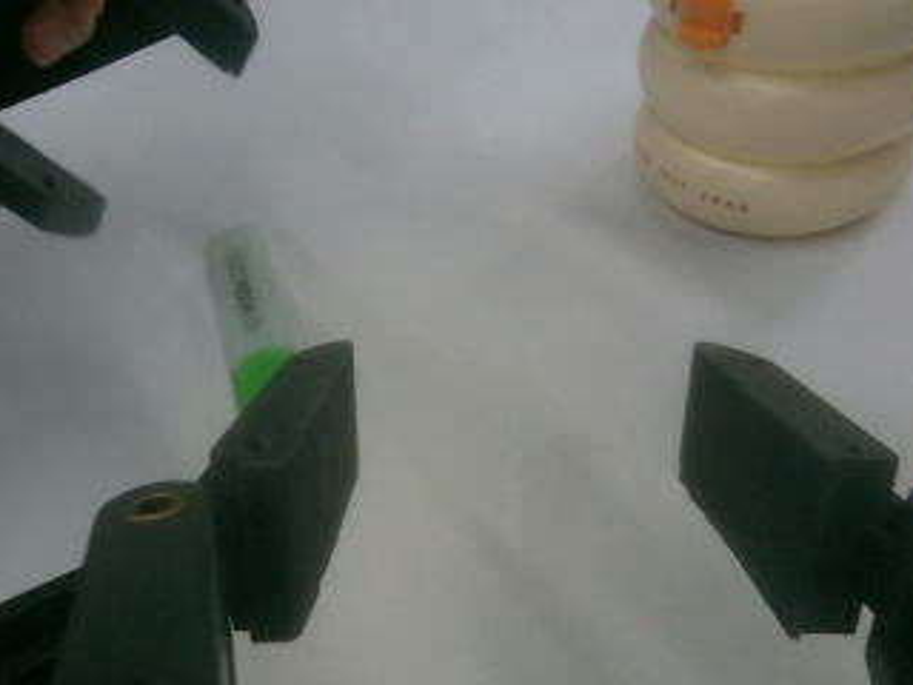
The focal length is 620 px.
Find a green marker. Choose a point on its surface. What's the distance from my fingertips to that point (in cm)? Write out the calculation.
Where the fingertips would meet: at (513, 378), depth ≈ 11.2 cm
Green marker: at (258, 321), depth ≈ 23.5 cm
Ahead = object depth − fingertip depth = 23.5 − 11.2 = 12.3 cm
Right of the fingertips ≈ -8.7 cm
Down from the fingertips ≈ -1.5 cm
Total distance = √(ahead² + right² + down²) = √(12.3² + (-8.7)² + (-1.5)²) = 15.1 cm
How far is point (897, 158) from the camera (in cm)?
20.9
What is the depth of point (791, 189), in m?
0.209
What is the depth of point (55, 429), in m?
0.225
